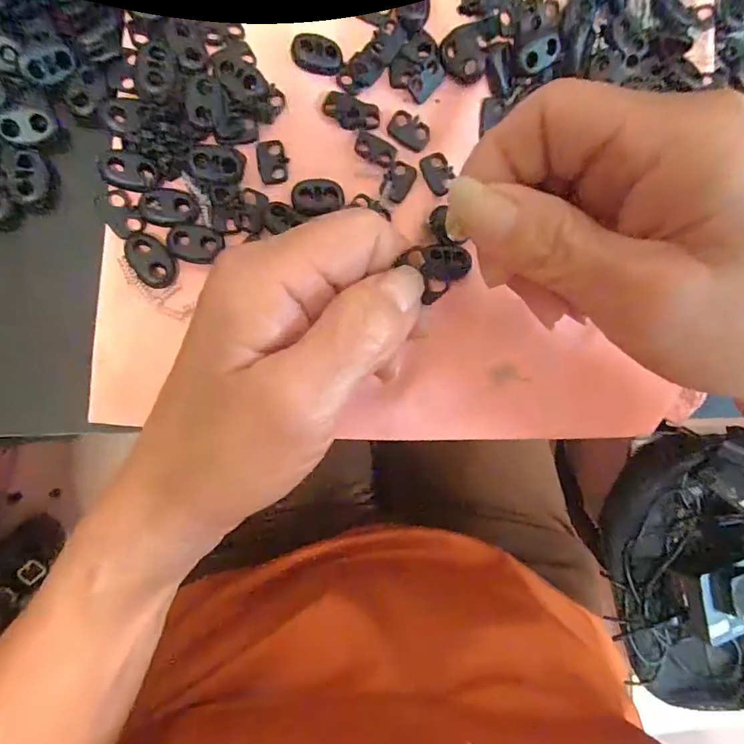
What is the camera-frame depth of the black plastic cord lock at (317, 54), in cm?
20.3
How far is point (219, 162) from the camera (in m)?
0.190
